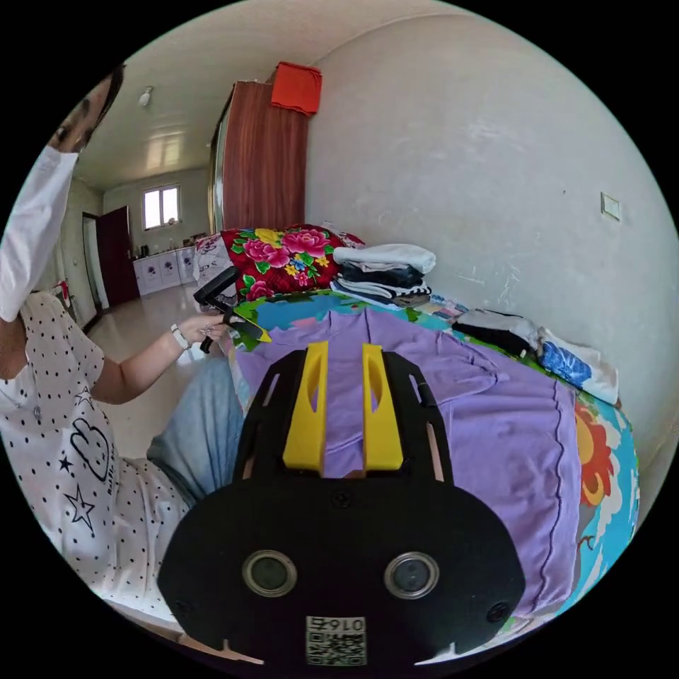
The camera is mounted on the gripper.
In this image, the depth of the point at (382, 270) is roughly seventy-five centimetres.
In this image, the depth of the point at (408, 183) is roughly eighty-four centimetres.
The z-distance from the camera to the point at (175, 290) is three hundred centimetres.
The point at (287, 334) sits fifty-four centimetres from the camera.
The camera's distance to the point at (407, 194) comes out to eighty-seven centimetres.
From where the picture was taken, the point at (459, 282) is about eighty-six centimetres away.
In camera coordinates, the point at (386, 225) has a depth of one hundred three centimetres.
